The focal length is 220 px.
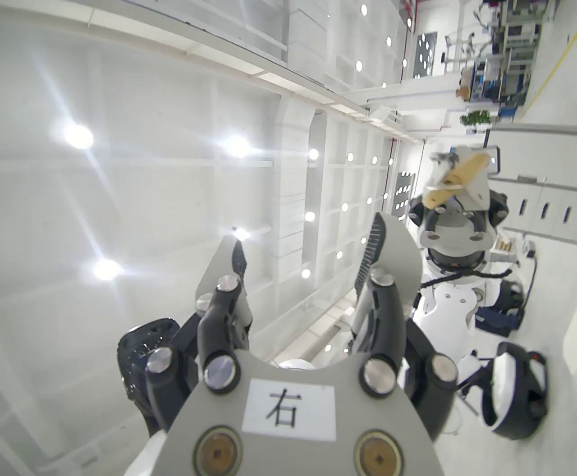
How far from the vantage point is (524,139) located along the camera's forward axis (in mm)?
1463

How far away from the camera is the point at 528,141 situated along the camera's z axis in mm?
1452

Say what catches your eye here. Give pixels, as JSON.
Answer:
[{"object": "brass lock", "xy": [456, 179]}]

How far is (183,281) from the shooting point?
534.0cm

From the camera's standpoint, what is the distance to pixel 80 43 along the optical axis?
3.21 m

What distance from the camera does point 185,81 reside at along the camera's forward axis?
444.8cm
